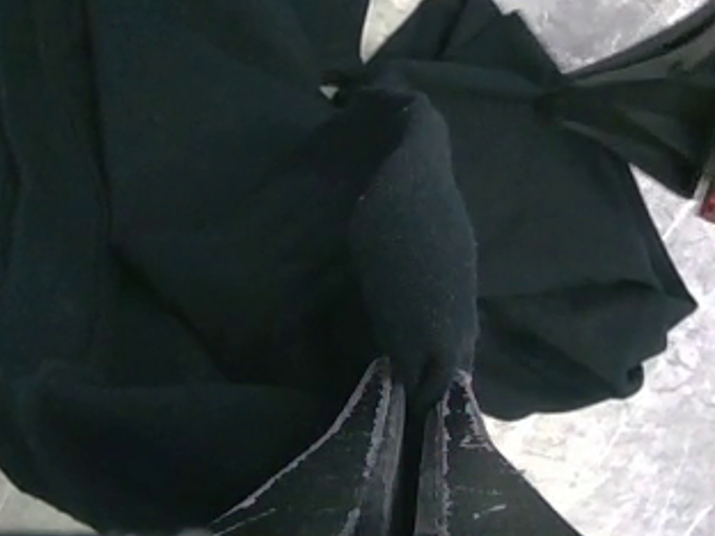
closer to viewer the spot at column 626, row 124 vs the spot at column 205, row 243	spot at column 205, row 243
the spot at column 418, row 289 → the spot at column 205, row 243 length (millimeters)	173
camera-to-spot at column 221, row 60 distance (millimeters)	321
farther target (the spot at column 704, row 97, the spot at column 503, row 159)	spot at column 503, row 159
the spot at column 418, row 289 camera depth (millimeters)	145
